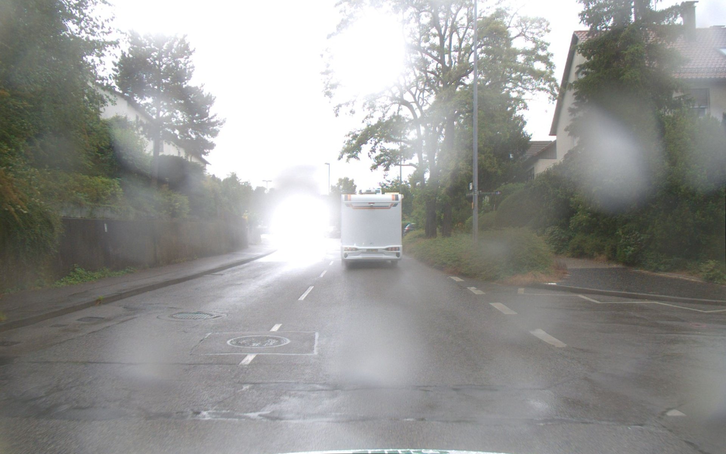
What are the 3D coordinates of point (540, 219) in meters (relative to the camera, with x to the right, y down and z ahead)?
(7.83, -0.16, 27.81)

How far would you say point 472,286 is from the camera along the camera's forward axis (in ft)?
50.9

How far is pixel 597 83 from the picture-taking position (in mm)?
20461

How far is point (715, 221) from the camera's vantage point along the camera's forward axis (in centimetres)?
1766

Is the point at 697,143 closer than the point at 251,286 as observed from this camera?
No

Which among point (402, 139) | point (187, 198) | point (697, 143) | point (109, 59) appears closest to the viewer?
point (109, 59)

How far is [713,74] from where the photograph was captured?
27501 millimetres

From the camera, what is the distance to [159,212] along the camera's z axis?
25088 mm

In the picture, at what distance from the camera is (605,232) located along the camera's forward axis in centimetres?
2343

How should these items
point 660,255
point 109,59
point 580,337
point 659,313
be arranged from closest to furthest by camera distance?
point 580,337 < point 659,313 < point 109,59 < point 660,255

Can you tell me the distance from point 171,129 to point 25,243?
14902 mm

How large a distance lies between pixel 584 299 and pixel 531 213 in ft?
62.4

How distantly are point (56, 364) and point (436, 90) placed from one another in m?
29.1

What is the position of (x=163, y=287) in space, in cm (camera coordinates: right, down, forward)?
(-525, 157, 1558)

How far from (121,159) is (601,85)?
662 inches

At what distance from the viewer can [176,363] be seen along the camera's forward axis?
6899 millimetres

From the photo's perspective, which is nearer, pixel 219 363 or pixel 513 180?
pixel 219 363

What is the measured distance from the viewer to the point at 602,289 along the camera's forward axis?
14.3 metres

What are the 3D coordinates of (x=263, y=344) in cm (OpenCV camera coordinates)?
(-137, 150, 794)

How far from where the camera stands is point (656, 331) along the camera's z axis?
9.35 meters

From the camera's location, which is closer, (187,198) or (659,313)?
(659,313)

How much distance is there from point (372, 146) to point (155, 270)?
19067 mm

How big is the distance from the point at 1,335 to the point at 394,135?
23858mm
